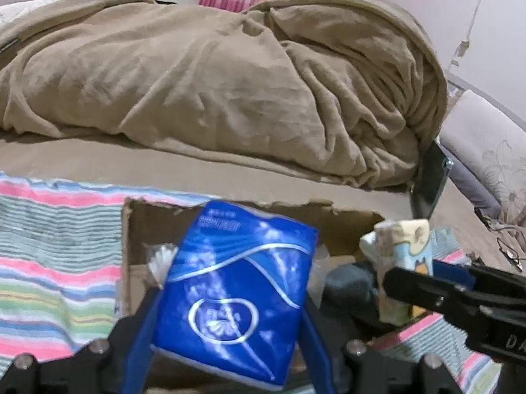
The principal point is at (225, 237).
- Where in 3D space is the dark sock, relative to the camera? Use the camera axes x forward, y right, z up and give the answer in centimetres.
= (20.1, 9.8, -4.8)
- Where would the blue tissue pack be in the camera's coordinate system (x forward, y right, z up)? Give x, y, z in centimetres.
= (10.0, 0.4, -2.9)
